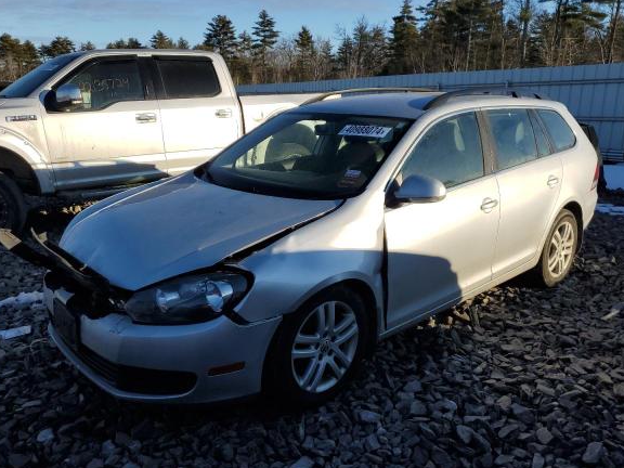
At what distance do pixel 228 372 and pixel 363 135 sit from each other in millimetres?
1780

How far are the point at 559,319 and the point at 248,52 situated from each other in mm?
59231

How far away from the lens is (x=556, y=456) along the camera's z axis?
2699 millimetres

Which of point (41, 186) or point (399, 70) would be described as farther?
point (399, 70)

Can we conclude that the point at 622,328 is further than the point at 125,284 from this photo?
Yes

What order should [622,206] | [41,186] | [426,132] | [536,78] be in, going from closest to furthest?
[426,132]
[41,186]
[622,206]
[536,78]

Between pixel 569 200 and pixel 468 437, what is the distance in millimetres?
2683

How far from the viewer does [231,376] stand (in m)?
2.61

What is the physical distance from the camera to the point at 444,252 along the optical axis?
3525mm

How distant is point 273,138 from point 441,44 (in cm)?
4552

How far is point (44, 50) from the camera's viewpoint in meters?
56.2

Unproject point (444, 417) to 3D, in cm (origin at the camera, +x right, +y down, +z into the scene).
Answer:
(70, 98, 298)

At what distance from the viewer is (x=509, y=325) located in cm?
414

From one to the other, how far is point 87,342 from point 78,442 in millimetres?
504

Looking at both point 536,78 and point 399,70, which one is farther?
point 399,70

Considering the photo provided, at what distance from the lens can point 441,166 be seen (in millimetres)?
3623

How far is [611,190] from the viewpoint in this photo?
32.0ft

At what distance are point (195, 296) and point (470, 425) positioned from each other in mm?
1578

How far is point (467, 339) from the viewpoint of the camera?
3890mm

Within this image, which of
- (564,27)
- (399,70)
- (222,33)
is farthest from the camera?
(222,33)

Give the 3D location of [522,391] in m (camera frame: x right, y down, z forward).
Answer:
(1.21, 0.90, 3.22)

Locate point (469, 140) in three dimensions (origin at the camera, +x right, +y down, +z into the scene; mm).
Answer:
(1090, -648, 3906)

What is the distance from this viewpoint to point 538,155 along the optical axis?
450cm
